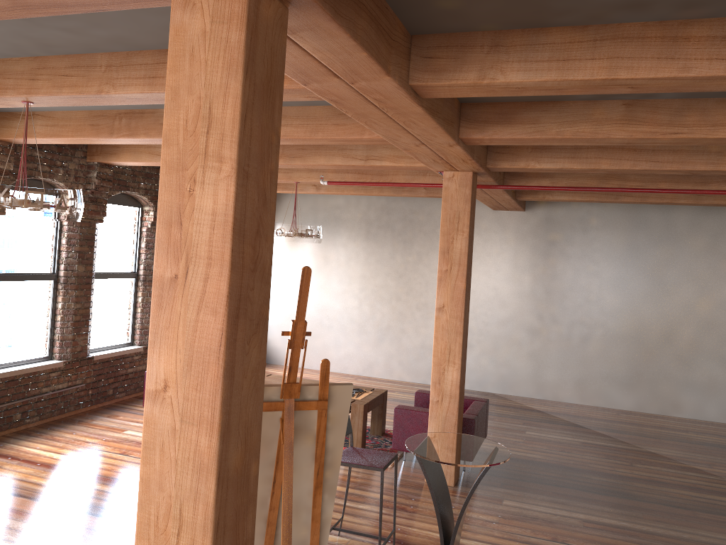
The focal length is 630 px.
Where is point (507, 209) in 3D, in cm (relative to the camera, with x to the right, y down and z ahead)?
(241, -56, 1044)

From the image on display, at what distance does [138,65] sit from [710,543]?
5.73m

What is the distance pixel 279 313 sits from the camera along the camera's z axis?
11955mm

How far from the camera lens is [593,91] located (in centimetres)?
324

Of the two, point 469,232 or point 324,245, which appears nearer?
point 469,232

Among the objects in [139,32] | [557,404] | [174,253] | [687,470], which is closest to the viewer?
[174,253]

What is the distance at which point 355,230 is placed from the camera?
37.8 feet

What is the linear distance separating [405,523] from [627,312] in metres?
6.23

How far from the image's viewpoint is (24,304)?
284 inches

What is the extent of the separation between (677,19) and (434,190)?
6.37 metres

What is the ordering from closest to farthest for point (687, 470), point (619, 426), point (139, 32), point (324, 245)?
point (139, 32) < point (687, 470) < point (619, 426) < point (324, 245)

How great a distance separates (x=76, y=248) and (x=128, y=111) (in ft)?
8.90

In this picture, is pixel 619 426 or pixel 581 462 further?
pixel 619 426

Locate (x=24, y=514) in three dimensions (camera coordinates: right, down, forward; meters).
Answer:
(-2.66, 2.13, 4.93)

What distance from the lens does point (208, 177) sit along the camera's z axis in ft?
6.63

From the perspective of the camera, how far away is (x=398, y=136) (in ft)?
15.1

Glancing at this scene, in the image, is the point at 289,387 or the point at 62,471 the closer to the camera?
the point at 289,387

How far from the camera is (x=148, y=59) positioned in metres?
3.90

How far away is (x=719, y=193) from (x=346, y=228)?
660 centimetres

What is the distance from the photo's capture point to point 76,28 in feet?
11.8

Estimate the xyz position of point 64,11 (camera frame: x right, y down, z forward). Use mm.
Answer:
(-1222, -947, 2569)

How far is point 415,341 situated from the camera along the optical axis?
1107 cm

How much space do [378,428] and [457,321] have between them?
7.22ft
